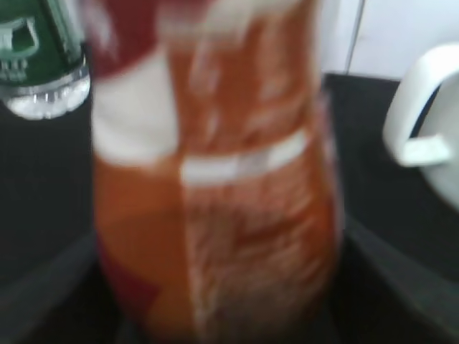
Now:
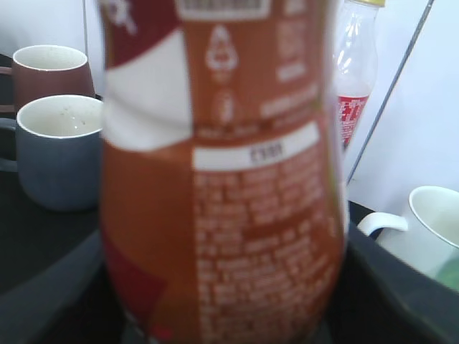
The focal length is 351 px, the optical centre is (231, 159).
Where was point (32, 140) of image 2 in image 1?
out of view
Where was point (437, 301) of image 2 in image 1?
on the gripper
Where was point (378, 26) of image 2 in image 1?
out of view
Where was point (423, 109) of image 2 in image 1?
out of view
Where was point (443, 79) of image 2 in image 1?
out of view
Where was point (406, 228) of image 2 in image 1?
out of view
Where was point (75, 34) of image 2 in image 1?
out of view
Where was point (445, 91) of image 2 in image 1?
out of view
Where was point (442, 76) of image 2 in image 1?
out of view
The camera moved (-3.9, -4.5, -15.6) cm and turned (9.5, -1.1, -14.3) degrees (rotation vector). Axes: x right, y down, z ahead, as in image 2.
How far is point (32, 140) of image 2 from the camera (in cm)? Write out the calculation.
In image 1: out of view, so can't triangulate
Depth by eye ≈ 28.7 cm
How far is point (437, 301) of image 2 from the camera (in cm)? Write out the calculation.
In image 1: it moves with the camera, so can't triangulate
Depth by eye ≈ 6.5 cm
